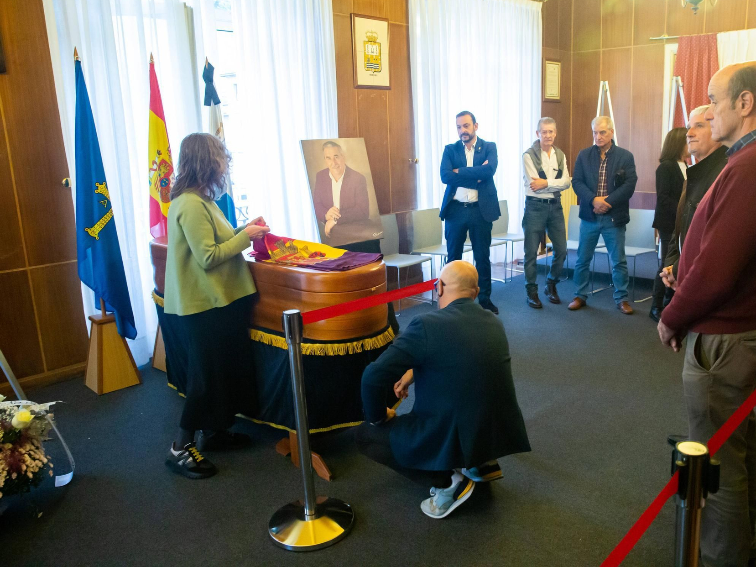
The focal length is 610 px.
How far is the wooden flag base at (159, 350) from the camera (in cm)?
381.4
